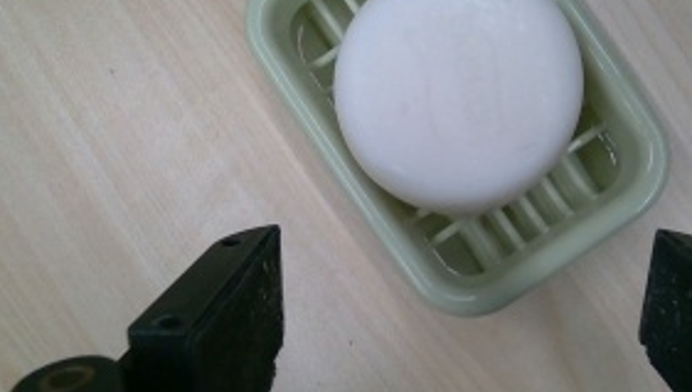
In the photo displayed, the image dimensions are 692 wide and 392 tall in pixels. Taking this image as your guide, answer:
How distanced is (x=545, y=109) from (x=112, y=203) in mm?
160

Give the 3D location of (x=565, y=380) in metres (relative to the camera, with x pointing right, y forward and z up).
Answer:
(0.077, 0.177, -0.065)

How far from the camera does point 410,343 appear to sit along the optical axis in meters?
0.188

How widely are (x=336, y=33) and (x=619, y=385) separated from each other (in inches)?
6.06

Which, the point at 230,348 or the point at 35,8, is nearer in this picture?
the point at 230,348

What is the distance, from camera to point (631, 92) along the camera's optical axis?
14.2 cm

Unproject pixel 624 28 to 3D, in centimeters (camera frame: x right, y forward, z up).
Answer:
(9.5, 17.4, 5.7)

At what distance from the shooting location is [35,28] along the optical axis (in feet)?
0.716

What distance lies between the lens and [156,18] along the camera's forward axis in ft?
0.684

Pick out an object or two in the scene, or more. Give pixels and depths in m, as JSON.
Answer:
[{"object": "round white soap bar", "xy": [459, 80], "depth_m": 0.132}, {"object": "pale green slatted soap dish", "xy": [624, 186], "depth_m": 0.146}]

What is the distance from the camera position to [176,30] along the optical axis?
0.679 feet

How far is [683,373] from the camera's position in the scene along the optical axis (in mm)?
80

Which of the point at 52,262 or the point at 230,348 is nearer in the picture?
the point at 230,348

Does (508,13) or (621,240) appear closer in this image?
(508,13)

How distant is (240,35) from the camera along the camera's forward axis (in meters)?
0.202

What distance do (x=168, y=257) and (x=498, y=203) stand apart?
12.7 centimetres

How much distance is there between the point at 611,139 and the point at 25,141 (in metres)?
0.210

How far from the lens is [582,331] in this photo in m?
0.176
